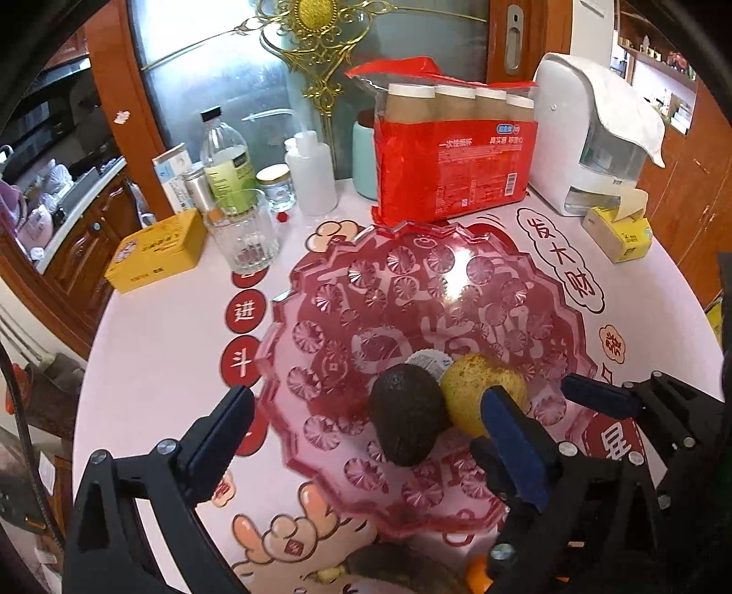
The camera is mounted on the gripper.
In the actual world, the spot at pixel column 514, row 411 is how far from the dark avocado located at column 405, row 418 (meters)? 0.106
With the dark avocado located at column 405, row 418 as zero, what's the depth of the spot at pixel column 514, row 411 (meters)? -0.095
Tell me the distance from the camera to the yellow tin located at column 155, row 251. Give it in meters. 0.328
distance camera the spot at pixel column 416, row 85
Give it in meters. 0.243
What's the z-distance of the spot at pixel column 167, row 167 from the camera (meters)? 0.353
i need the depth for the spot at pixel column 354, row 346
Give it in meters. 0.274
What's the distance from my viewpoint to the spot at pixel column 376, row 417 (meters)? 0.191
